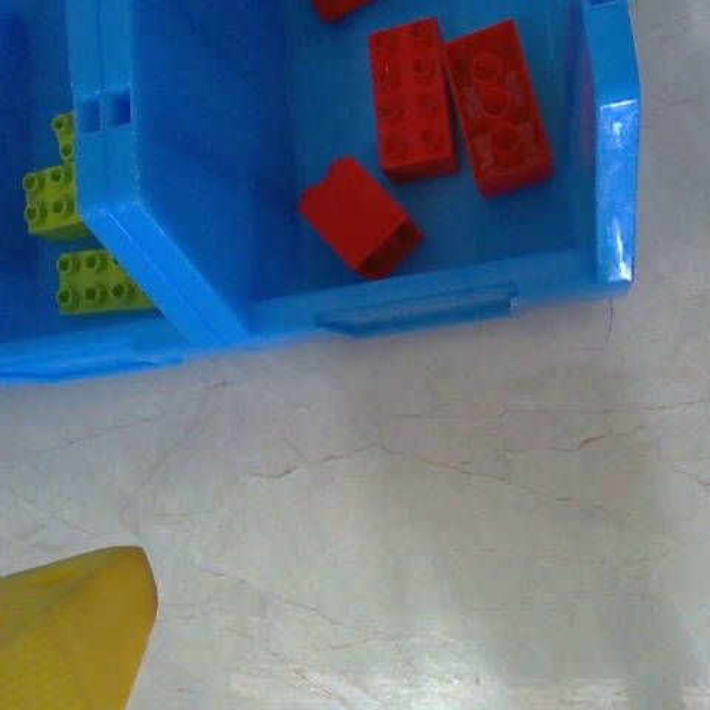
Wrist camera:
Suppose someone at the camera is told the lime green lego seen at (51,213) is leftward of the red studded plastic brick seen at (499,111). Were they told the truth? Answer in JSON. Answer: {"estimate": "yes"}
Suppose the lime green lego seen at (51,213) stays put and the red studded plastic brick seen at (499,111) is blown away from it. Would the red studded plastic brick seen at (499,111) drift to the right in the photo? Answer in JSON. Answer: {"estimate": "yes"}
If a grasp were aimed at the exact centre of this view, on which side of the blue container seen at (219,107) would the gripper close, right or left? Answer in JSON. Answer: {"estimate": "right"}
